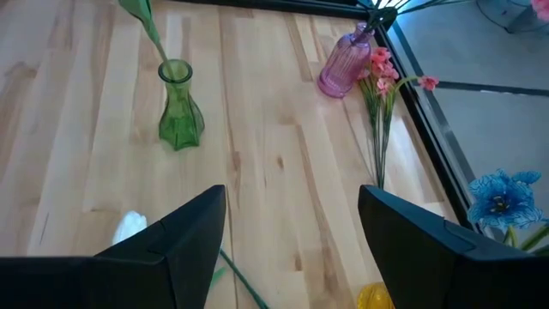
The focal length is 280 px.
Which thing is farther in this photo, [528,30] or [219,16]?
[528,30]

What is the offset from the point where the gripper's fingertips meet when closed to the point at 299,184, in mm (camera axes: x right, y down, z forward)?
(29, 29, 305)

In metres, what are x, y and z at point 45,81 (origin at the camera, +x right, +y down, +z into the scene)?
(-0.335, -0.103, 0.406)

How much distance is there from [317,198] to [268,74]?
0.24 meters

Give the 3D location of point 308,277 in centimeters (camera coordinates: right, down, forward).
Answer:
(4.5, 15.9, 35.1)

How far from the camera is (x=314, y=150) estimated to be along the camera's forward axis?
44.9 centimetres

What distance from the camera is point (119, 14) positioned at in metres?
0.50

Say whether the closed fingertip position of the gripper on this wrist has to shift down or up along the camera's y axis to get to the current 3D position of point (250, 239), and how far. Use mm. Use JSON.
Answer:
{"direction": "down", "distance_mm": 94}

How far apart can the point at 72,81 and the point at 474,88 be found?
8.100 feet

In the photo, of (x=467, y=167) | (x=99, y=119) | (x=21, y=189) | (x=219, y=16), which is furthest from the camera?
(x=467, y=167)

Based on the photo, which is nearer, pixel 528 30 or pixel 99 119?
pixel 99 119

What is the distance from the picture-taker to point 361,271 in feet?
1.21

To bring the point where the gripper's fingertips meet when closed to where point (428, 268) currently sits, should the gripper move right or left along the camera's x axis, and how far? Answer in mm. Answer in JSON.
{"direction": "right", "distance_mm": 28}

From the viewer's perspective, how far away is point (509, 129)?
1.90 metres

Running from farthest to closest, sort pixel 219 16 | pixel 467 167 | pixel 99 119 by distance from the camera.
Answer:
pixel 467 167
pixel 219 16
pixel 99 119

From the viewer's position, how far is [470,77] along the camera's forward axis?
2098 millimetres

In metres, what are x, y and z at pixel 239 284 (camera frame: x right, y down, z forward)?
(-0.040, 0.159, 0.331)

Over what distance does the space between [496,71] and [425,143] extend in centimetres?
237.1

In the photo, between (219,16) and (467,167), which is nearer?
(219,16)

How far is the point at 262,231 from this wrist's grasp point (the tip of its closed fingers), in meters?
0.27

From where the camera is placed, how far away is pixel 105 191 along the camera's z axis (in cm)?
34.9

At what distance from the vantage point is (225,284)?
1.075 feet

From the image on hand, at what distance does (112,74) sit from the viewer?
0.44m

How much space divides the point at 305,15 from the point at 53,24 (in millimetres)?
479

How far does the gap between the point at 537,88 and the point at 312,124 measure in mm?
2732

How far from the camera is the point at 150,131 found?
15.88 inches

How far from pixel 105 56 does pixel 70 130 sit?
146mm
